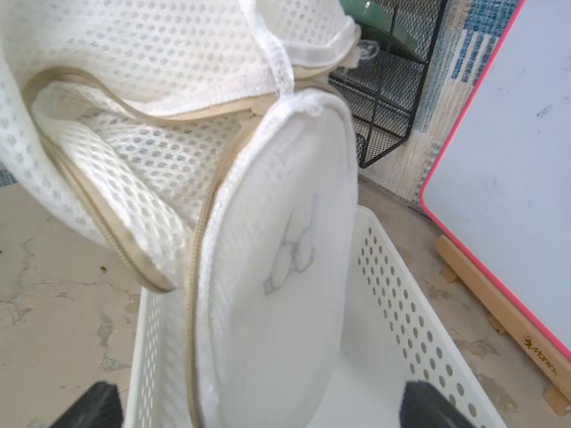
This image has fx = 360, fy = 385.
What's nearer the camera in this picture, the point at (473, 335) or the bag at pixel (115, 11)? The bag at pixel (115, 11).
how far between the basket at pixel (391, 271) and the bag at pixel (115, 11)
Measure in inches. 13.2 in.
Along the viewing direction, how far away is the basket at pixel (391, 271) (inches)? 15.3 in.
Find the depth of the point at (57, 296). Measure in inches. 15.3 in.
